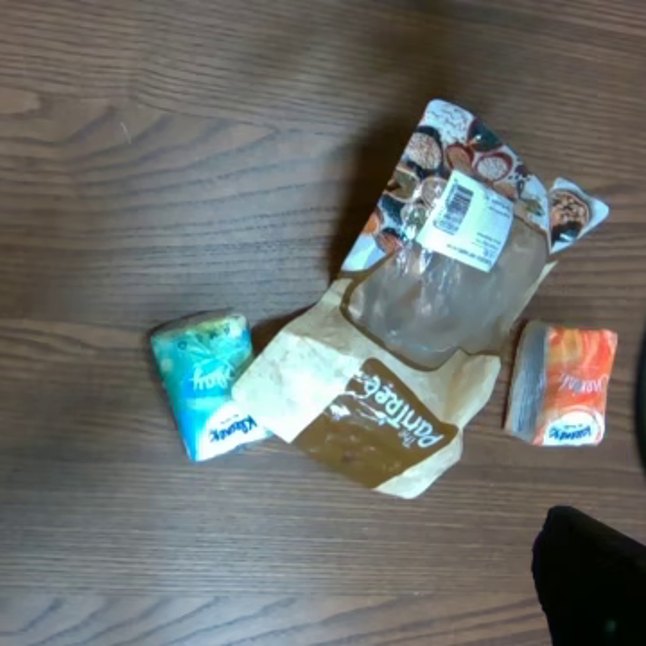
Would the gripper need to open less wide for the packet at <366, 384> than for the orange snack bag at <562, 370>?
no
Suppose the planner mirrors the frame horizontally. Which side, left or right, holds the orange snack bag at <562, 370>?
left
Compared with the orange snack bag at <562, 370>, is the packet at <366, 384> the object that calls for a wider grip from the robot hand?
yes
